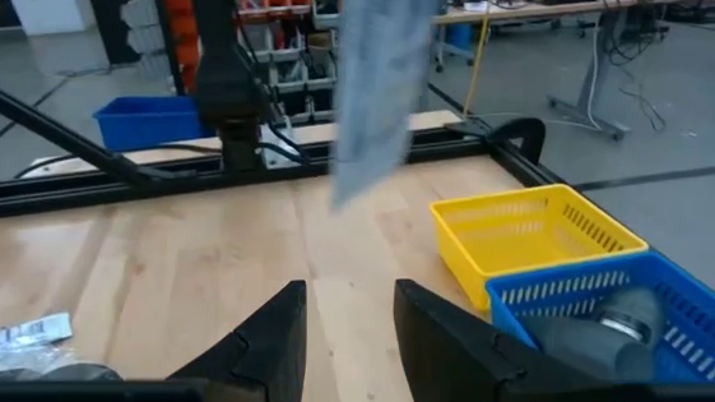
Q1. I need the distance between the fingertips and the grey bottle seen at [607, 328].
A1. 22.1 cm.

